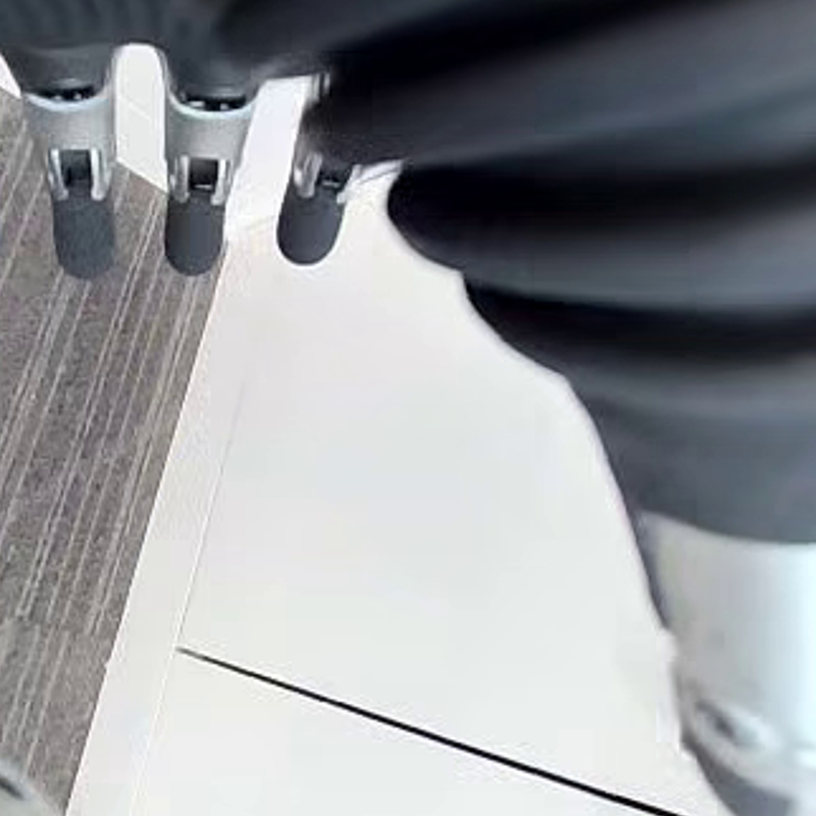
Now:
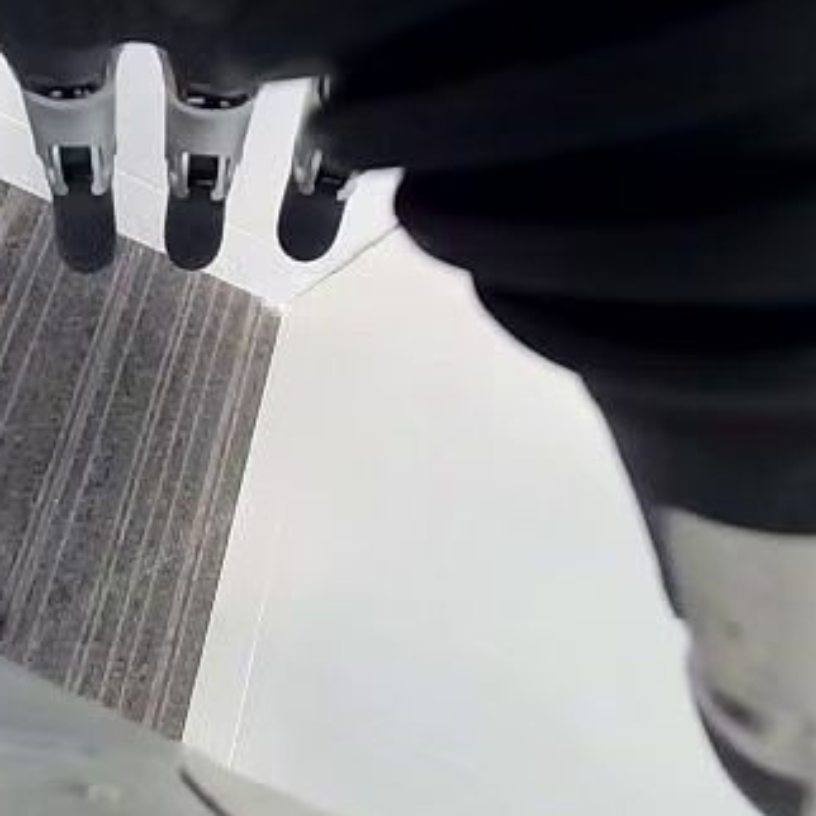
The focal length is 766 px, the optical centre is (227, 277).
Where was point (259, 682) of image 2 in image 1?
[202, 550]
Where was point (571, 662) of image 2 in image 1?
[497, 553]
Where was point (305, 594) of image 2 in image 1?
[251, 483]
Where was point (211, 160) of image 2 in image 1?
on the gripper
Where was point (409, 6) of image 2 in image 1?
on the gripper
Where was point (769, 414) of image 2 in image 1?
on the gripper
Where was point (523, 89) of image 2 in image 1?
on the gripper
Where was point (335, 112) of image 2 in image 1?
on the gripper
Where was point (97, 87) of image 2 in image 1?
on the gripper
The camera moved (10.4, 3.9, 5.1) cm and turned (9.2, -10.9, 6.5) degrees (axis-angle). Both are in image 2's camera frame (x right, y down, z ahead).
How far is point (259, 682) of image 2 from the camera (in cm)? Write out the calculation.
Same point in image 1: (202, 550)
Lens distortion: small
With the camera's turn undone = (202, 550) rotated by (-9.2, 10.9, -6.5) degrees = (394, 697)
Shift in x = 394 - 259 = 135 px
Pixels from centre = 394 - 227 = 167 px
Depth = (focal length * move right - pixels from centre * move ahead) / shift = (766 * 10.4 - 167 * 5.1) / 135 = (7966.4 - 851.7) / 135 = 7114.7 / 135 = 52.7 cm
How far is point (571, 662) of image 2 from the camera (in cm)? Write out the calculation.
Same point in image 1: (497, 553)
Lens distortion: small
With the camera's turn undone = (497, 553) rotated by (-9.2, 10.9, -6.5) degrees = (749, 691)
Shift in x = 749 - 571 = 178 px
Pixels from centre = 749 - 227 = 522 px
Depth = (focal length * move right - pixels from centre * move ahead) / shift = (766 * 10.4 - 522 * 5.1) / 178 = (7966.4 - 2662.2) / 178 = 5304.2 / 178 = 29.8 cm
